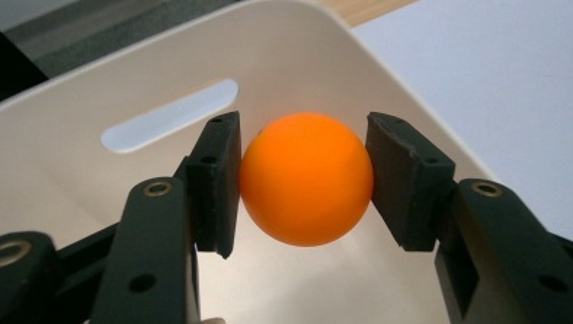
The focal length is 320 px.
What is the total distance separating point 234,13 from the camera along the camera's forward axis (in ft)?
0.501

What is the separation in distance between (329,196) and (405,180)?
0.023 metres

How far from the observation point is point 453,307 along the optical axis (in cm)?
7.2

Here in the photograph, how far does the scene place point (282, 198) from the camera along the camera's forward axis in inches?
3.86

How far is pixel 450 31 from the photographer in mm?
326

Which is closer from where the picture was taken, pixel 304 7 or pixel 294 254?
pixel 304 7

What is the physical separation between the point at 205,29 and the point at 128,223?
0.118m

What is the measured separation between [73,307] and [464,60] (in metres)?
0.351

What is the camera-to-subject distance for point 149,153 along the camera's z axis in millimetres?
196

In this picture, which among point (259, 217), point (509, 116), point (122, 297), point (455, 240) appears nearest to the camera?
point (122, 297)

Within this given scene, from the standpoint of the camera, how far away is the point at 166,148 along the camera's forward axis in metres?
0.201

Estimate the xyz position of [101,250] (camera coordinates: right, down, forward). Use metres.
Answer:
(-0.044, 0.021, 0.074)

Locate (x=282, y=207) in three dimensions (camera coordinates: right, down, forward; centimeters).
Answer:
(-0.1, 1.4, 9.8)

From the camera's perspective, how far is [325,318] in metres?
0.216

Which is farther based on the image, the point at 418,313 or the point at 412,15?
the point at 412,15

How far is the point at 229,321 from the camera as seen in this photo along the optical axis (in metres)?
0.220

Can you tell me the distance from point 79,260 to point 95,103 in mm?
110

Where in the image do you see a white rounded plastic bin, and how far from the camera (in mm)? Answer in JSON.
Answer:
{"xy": [85, 180], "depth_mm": 181}
